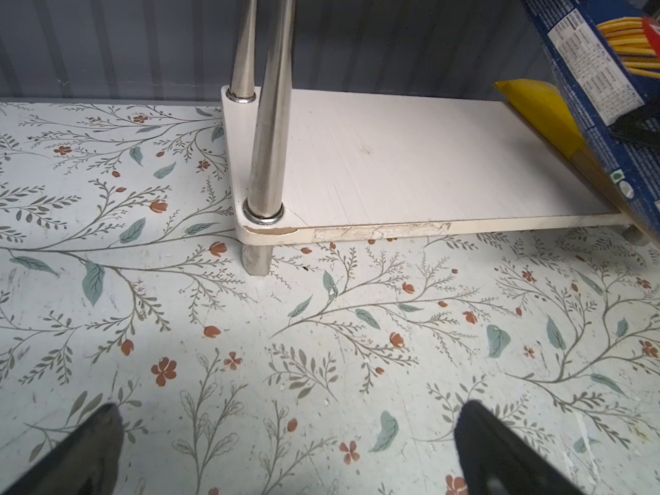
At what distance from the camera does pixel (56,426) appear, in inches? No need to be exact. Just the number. 7
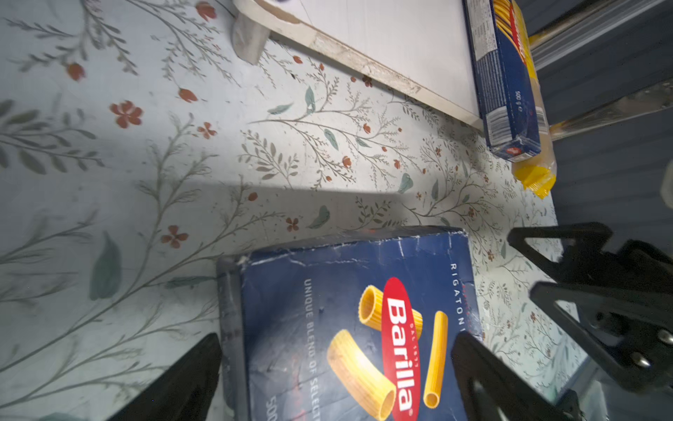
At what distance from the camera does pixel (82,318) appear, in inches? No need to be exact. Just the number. 5
